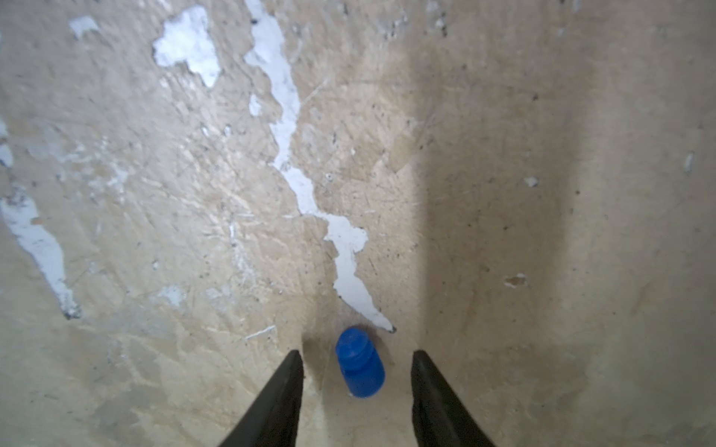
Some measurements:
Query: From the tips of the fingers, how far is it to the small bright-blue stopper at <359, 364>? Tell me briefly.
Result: From the end effector fingertips to the small bright-blue stopper at <359, 364> it is 0.4 centimeters.
